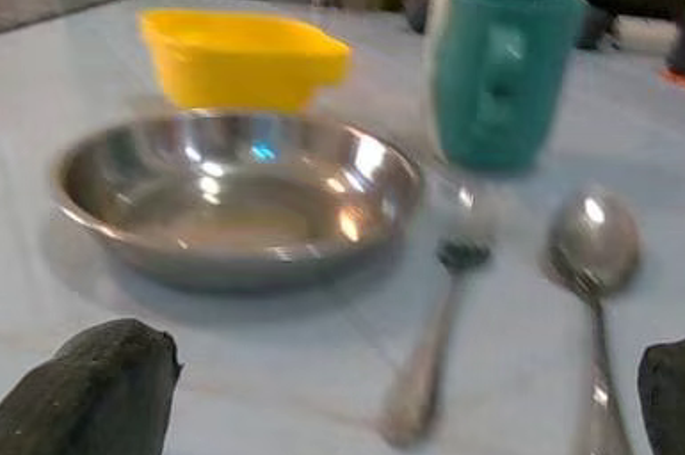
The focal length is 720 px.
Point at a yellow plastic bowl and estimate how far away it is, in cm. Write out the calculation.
Position in the image: (225, 61)
Edges: (152, 57), (347, 65)
Apparent size = sqrt((347 - 152)^2 + (65 - 57)^2) = 195 px
Actual size: about 11.4 cm
Depth = focal length * actual size / apparent size = 720 * 11.4 / 195 = 42.1 cm
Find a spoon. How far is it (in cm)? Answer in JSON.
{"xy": [593, 239], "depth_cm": 30.8}
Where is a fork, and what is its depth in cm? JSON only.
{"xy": [411, 404], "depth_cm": 23.1}
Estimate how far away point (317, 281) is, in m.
0.294
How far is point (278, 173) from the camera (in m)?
0.372
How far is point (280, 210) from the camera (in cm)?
34.2
